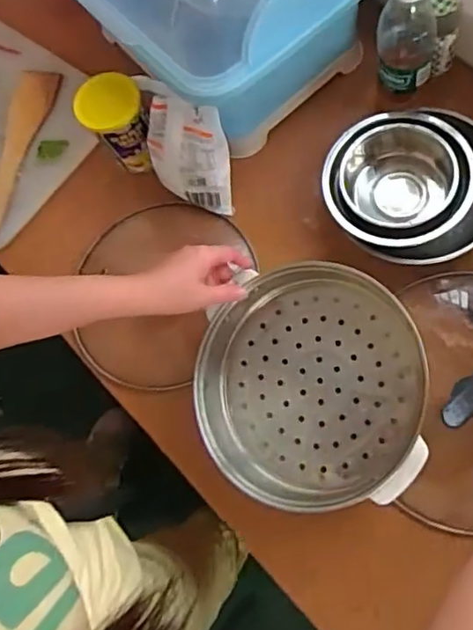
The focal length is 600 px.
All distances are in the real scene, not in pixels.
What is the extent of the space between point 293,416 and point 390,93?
396 mm

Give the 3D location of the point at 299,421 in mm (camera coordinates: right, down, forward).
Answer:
(76, 109, 682)

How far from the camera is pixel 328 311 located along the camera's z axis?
68.2 centimetres

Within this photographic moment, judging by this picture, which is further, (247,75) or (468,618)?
(247,75)

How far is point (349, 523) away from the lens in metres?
0.654

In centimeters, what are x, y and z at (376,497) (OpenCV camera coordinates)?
(13.5, 16.3, 58.0)

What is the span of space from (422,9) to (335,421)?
1.529 feet

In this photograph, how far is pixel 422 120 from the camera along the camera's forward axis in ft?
2.163

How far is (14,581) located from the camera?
1.021 feet

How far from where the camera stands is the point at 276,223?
90.8 centimetres

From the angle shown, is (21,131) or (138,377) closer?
(138,377)

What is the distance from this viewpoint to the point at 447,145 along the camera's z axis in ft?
2.125

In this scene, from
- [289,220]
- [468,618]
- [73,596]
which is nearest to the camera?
[73,596]

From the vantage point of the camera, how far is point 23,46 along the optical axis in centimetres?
87.0

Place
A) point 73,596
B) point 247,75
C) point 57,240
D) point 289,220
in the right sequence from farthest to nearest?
point 289,220 > point 57,240 > point 247,75 > point 73,596

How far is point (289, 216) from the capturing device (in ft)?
2.948

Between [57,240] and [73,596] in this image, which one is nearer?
[73,596]

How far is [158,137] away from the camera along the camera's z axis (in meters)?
0.695

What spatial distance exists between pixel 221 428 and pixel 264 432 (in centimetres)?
4.7

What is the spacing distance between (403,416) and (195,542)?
1.347ft

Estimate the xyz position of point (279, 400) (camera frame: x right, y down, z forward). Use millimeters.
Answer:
(54, 88, 692)

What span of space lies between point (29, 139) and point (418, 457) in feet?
2.081

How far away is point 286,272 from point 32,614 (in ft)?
1.349
